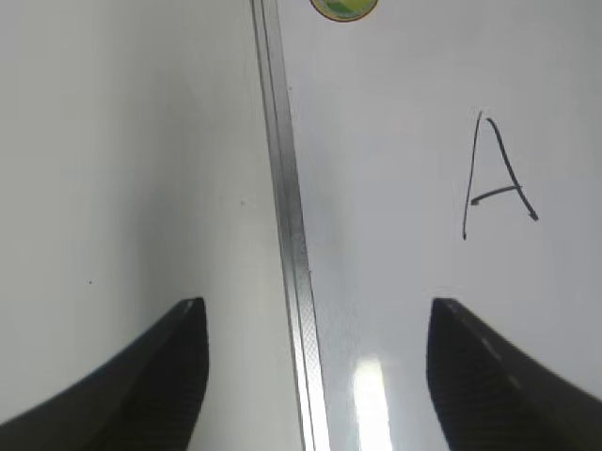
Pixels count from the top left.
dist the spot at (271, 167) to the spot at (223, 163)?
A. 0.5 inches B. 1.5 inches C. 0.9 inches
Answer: B.
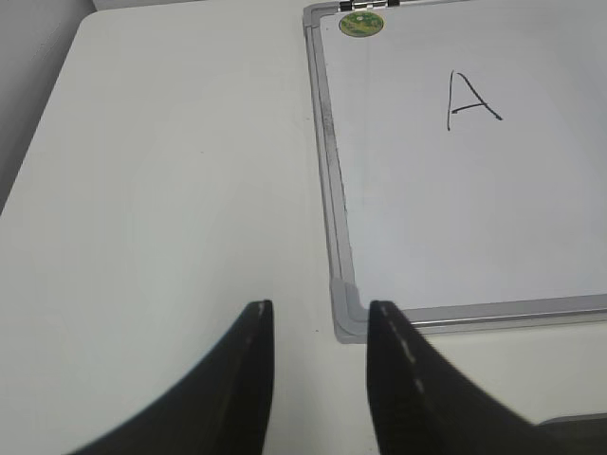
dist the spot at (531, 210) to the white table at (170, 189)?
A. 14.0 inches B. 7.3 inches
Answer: A.
